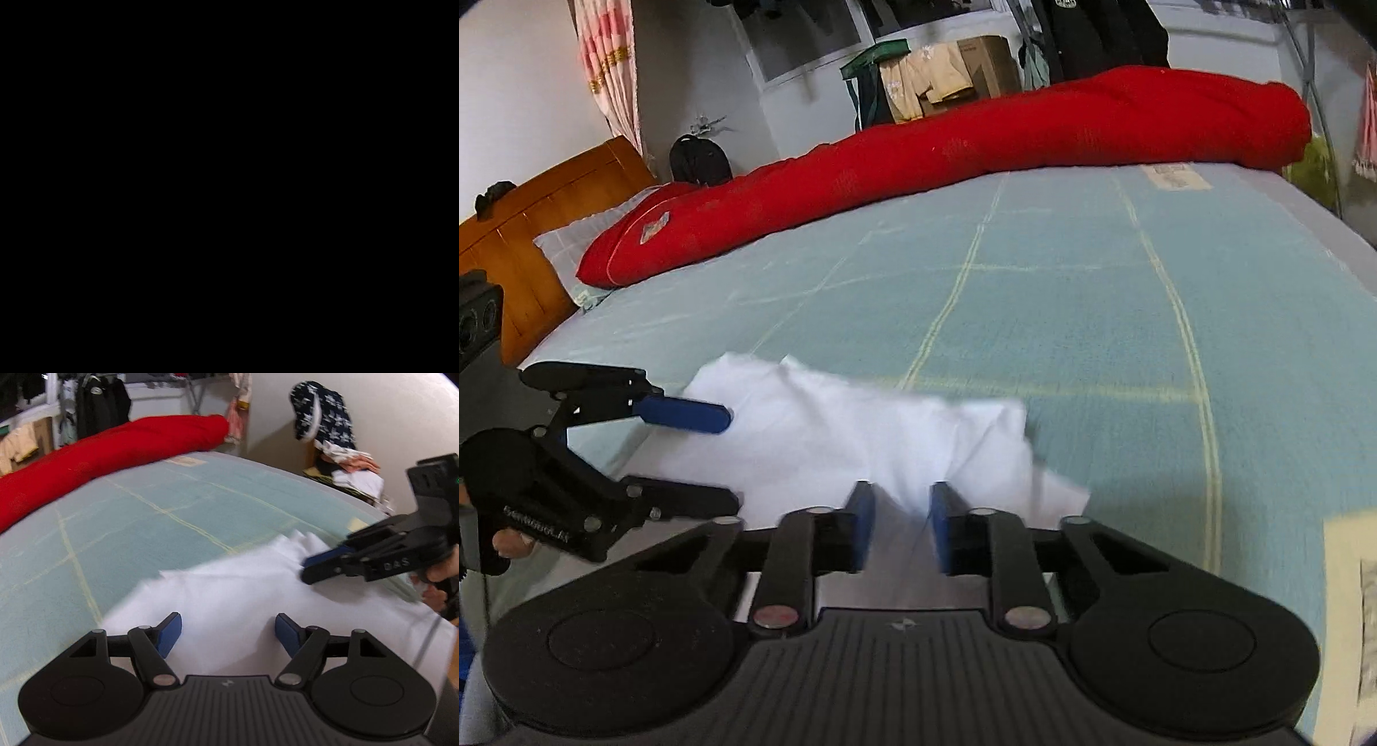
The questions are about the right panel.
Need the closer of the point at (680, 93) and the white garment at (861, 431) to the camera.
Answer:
The white garment at (861, 431).
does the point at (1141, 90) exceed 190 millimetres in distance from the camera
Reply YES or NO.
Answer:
YES.
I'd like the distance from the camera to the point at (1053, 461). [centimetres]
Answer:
17.1 centimetres.
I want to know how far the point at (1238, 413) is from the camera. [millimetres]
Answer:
157 millimetres.
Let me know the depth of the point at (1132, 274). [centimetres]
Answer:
27.5 centimetres.
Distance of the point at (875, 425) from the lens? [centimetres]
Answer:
19.3 centimetres.
